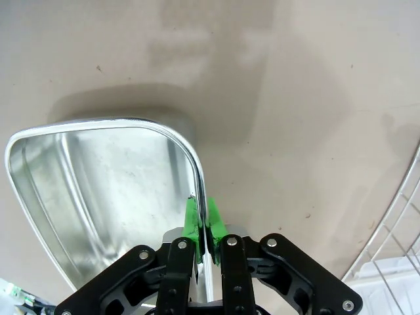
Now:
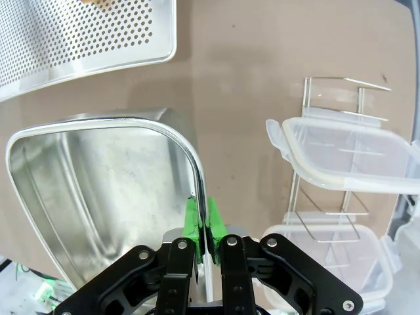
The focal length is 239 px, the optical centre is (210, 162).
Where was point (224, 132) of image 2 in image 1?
[318, 142]
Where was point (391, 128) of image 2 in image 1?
out of view
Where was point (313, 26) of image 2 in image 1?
out of view
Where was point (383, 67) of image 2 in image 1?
out of view
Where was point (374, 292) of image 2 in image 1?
out of view
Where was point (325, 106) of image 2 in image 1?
out of view
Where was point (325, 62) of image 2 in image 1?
out of view
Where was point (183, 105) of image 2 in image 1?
[251, 76]
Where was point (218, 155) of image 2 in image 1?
[297, 181]
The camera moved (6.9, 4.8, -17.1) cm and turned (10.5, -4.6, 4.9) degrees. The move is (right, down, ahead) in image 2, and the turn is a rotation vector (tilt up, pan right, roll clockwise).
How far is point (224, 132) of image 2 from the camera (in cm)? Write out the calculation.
Same point in image 1: (318, 142)
Lens distortion: too large to triangulate
Estimated depth: about 32.2 cm
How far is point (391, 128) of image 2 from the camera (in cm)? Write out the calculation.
Same point in image 1: out of view, so can't triangulate
Estimated depth: about 29.5 cm
